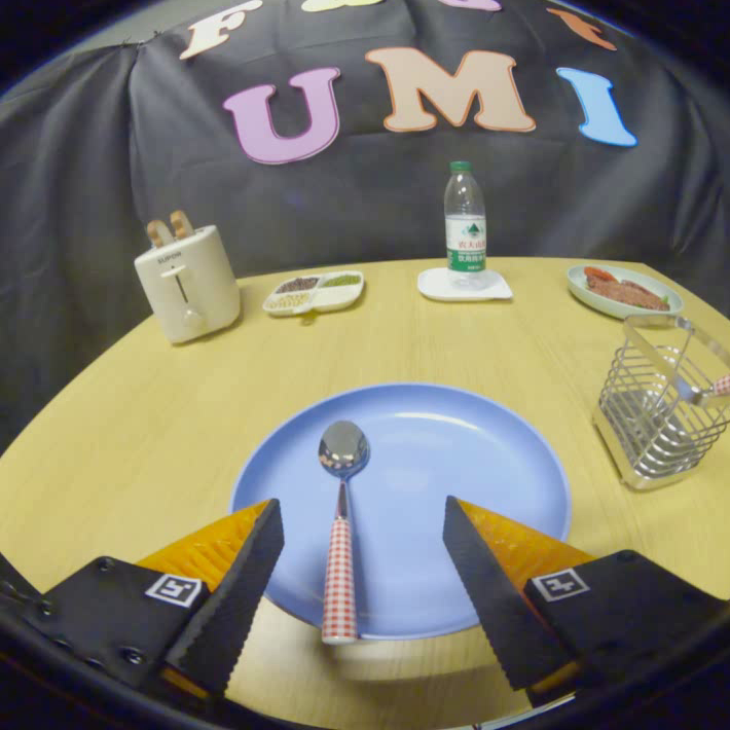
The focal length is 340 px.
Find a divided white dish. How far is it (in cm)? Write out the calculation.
Location: (314, 293)
Endpoints: (264, 300), (364, 287)
Span in the image = sqrt((364 - 264)**2 + (300 - 287)**2) = 101 px
Actual span ~ 16.6 cm
Distance = focal length * actual span / span in the image = 340 * 16.6 / 101 = 55.9 cm
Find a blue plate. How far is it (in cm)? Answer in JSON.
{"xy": [465, 473], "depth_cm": 21.3}
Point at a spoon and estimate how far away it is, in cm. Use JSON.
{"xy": [340, 524], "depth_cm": 16.9}
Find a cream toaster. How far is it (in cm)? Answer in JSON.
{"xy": [187, 283], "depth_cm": 42.0}
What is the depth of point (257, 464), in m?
0.21
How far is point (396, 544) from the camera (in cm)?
17.5
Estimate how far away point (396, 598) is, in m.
0.14
